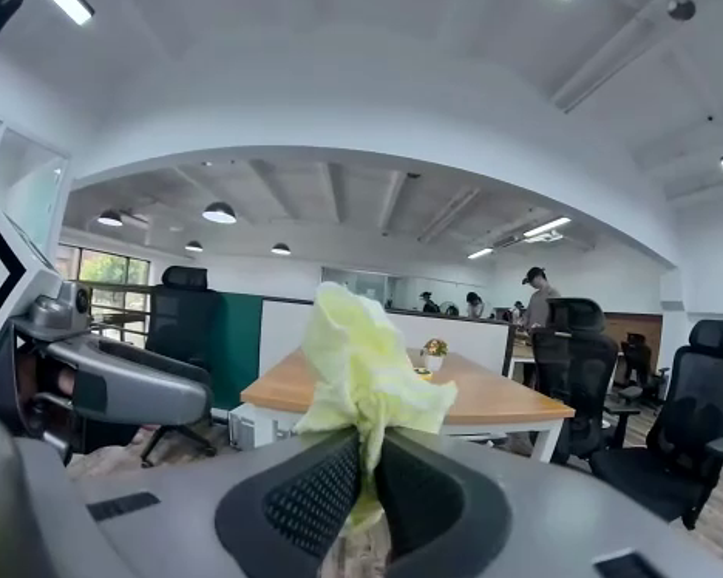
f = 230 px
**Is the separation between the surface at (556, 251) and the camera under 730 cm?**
Yes.

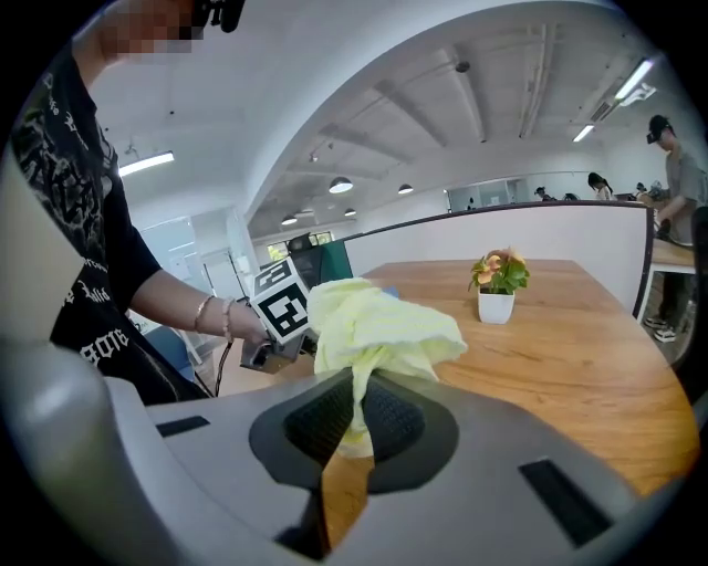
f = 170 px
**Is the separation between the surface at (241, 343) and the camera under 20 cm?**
No.

